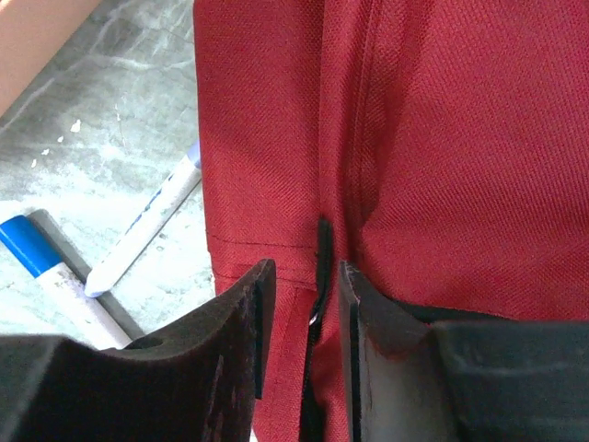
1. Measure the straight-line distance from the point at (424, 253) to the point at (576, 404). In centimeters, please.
11.5
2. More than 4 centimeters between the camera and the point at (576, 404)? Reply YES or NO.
NO
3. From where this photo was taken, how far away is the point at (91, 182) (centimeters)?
21.3
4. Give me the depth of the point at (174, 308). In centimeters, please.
22.7
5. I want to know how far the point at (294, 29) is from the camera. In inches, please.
5.5
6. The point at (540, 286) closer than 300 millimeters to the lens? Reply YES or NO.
YES
